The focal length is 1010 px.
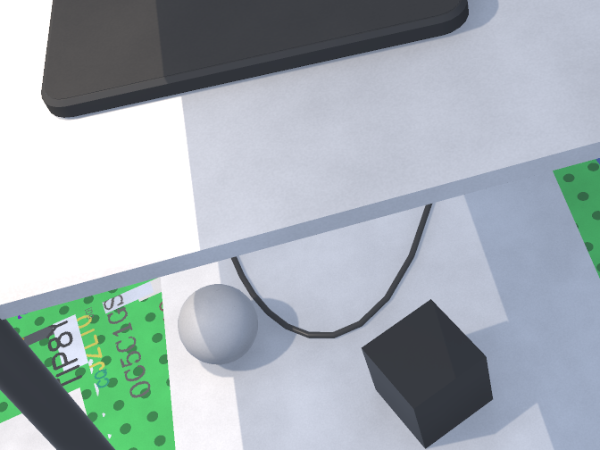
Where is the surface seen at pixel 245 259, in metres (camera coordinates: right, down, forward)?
(-0.029, 0.019, 0.550)

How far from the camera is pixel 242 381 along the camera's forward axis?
1.651ft

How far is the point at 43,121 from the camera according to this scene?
340mm

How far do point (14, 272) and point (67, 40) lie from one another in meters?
0.092

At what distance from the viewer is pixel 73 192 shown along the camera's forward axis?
1.037 ft

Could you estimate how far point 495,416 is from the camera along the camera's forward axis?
461mm

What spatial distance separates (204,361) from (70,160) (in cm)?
19.3

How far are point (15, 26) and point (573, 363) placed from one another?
0.286 metres

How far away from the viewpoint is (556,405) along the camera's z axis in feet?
1.503

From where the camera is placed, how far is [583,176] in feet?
2.622

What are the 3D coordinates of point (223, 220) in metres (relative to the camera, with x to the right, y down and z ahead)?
(-0.022, -0.001, 0.295)

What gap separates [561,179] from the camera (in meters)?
0.802

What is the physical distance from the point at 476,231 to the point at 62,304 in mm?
429

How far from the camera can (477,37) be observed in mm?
318

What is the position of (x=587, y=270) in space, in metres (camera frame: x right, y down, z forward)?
(0.142, 0.023, 0.497)

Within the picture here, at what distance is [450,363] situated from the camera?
0.439 m
